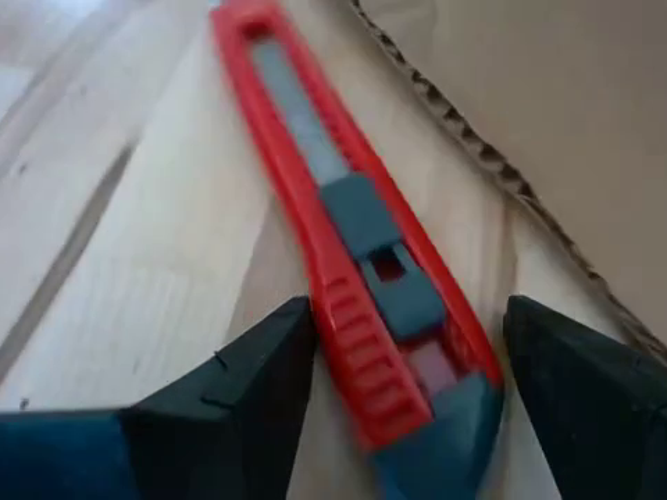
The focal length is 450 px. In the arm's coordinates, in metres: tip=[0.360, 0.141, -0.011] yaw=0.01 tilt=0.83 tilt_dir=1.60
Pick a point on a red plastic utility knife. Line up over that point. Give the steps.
Red plastic utility knife: at (417, 374)
Spot straight below the gripper: (419, 327)
Offset right in the picture ≈ -0.002 m
Offset up in the picture ≈ -0.013 m
Picture right, in the arm's axes = (cos(yaw), sin(yaw)) = (cos(0.01), sin(0.01)) = (1.000, 0.010)
Picture up, in the arm's axes = (-sin(yaw), cos(yaw)) = (-0.010, 1.000)
Move = offset right × picture right + offset up × picture up = -0.002 × (1.000, 0.010) + (-0.013) × (-0.010, 1.000) = (-0.002, -0.013) m
Target = tip + move = (0.360, 0.141) + (-0.002, -0.013) = (0.358, 0.128) m
Distance to move = √((-0.002)² + (-0.013)²) = 0.013 m
Already lined up (within 0.02 m)? 0.013 < 0.02, so yes
